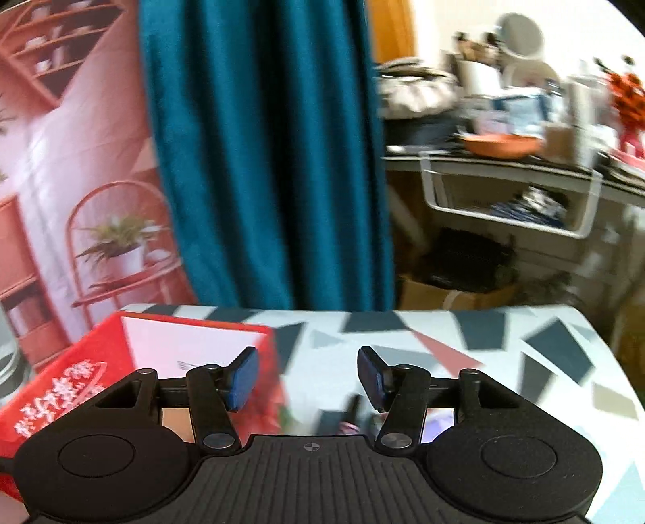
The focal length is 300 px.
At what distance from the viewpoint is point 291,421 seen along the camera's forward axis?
0.32 metres

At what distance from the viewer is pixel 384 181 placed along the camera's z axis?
606mm

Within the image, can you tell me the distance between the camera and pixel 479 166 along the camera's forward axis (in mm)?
476

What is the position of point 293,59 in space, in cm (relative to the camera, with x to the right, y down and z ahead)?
(-2.5, -36.6, 40.1)

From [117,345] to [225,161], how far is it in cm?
32.1

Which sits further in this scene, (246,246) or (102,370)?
(246,246)

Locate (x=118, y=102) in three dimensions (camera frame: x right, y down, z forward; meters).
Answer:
(-0.659, -0.616, 0.754)

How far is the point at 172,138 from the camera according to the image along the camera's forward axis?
444mm

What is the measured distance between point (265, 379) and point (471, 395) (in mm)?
214

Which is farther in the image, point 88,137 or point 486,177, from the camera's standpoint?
point 88,137

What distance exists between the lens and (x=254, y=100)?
0.42m

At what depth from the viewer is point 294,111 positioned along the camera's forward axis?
0.45 m

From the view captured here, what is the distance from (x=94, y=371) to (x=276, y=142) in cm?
44.2

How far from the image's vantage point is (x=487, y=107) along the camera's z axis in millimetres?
575

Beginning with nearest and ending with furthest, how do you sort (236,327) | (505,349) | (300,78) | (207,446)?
(207,446)
(236,327)
(505,349)
(300,78)

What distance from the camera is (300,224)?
0.53 m

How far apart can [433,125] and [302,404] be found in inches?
26.47

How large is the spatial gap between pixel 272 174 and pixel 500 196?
463 millimetres

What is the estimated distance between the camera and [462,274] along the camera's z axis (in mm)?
805

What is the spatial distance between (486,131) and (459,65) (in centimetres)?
31.4

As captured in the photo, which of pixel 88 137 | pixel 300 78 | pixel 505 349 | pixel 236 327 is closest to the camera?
pixel 236 327

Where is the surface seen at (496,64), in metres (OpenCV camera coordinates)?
(0.557, -0.646, 0.593)

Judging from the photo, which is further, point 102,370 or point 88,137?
point 88,137
